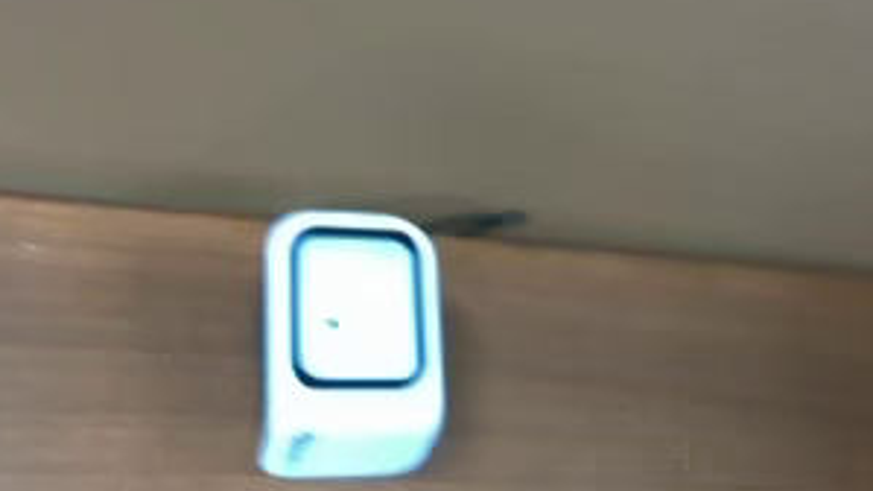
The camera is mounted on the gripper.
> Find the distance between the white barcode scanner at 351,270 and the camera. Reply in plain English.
49 cm.
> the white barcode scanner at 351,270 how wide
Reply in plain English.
It measures about 9 cm.
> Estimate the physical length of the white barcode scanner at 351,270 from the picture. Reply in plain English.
That's around 14 cm.
